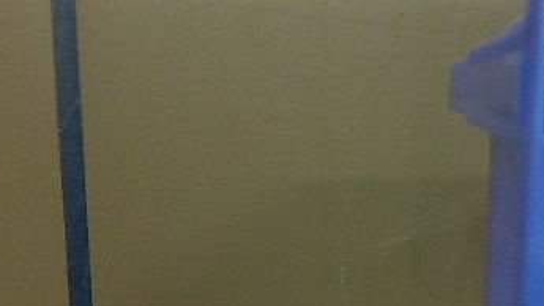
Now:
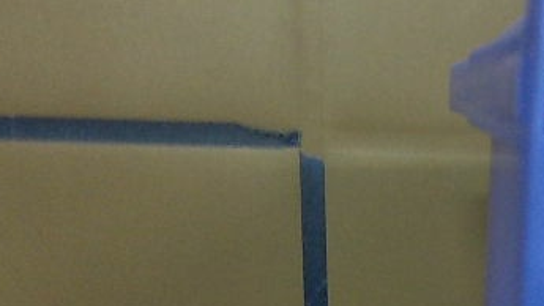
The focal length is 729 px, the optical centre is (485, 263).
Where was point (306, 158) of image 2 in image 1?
out of view
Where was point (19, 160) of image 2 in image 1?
out of view
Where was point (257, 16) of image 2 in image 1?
out of view
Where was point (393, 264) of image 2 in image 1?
[143, 84]
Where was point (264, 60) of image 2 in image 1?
out of view
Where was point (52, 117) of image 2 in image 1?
out of view
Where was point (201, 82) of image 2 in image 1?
out of view
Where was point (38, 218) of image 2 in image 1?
out of view
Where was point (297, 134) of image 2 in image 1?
out of view
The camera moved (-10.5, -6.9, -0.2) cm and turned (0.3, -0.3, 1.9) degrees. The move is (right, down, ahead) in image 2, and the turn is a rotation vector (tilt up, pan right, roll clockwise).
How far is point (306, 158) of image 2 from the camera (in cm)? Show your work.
Same point in image 1: out of view, so can't triangulate
Depth ≈ 30.1 cm
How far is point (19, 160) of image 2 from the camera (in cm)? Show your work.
Same point in image 1: out of view, so can't triangulate
Depth ≈ 29.9 cm
